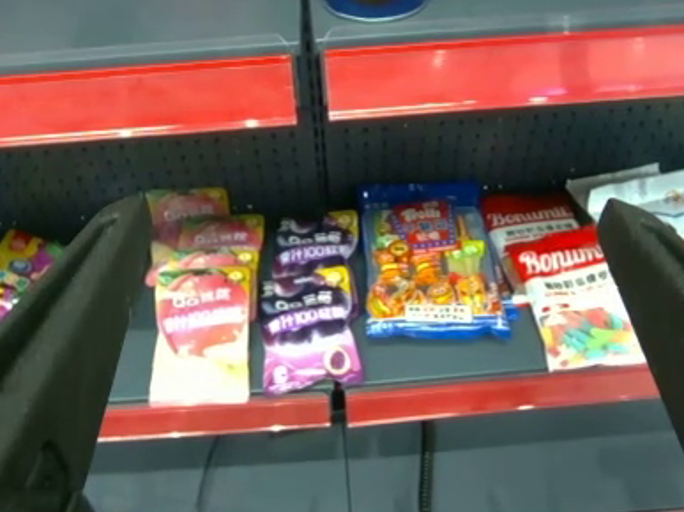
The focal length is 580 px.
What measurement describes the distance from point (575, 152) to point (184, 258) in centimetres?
56.7

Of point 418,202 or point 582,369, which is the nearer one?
point 582,369

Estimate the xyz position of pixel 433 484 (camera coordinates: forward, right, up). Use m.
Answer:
(1.014, 0.158, -0.394)

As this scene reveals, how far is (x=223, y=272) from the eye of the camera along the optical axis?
735mm

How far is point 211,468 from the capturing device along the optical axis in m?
1.03

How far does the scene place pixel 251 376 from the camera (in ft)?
2.21

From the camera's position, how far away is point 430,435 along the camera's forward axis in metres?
1.06

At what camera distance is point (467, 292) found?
707 mm

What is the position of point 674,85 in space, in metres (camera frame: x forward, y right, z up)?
(0.377, 0.216, 0.111)

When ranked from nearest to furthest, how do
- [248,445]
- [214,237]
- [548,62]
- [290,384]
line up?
[548,62], [290,384], [214,237], [248,445]

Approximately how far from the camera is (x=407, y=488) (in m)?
1.01

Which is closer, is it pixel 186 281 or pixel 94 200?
pixel 186 281

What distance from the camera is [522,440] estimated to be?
1053mm

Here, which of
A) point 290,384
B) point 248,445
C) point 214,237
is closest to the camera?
point 290,384

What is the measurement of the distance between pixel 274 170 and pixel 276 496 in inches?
22.23

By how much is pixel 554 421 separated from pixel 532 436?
0.05 m

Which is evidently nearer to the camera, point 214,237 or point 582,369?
point 582,369

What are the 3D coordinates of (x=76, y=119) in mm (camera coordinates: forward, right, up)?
(381, -175, 90)

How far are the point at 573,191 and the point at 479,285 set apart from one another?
9.01 inches

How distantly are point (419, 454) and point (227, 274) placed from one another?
530 millimetres

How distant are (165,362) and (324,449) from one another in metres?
0.46

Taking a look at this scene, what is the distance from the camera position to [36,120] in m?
0.38

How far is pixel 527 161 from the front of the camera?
2.761ft
